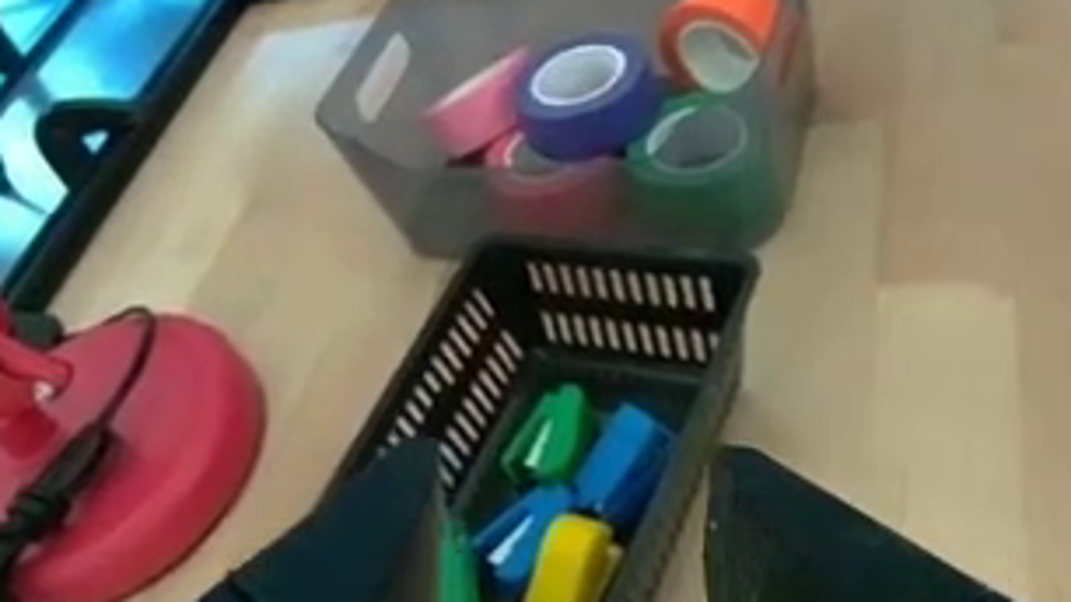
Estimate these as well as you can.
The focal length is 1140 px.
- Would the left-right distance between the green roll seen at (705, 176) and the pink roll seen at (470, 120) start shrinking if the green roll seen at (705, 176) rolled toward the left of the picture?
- Yes.
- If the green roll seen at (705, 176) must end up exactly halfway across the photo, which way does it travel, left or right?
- Left.
